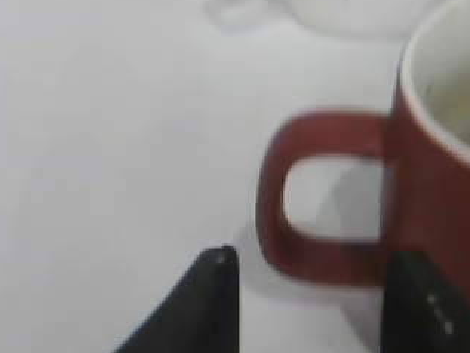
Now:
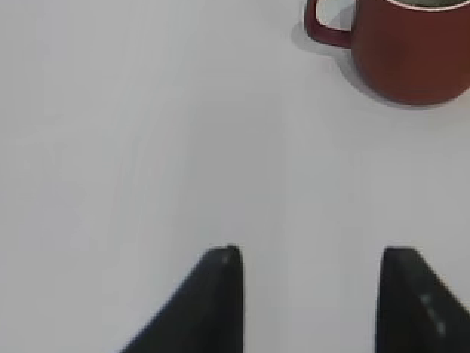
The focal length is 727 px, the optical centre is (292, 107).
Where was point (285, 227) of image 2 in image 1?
out of view
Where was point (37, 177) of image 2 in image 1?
out of view
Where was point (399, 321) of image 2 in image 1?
on the gripper
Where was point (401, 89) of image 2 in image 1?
out of view
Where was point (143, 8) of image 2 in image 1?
out of view
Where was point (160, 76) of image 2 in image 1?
out of view
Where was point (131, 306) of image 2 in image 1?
out of view
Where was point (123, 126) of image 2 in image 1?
out of view
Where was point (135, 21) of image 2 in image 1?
out of view
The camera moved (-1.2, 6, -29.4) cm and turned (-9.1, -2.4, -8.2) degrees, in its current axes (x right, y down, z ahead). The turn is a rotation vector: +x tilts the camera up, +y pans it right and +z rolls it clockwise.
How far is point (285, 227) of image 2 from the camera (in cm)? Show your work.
Match in image 1: out of view, so can't triangulate
Depth ≈ 41.2 cm
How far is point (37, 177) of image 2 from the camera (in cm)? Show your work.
Match in image 1: out of view, so can't triangulate
Depth ≈ 44.2 cm
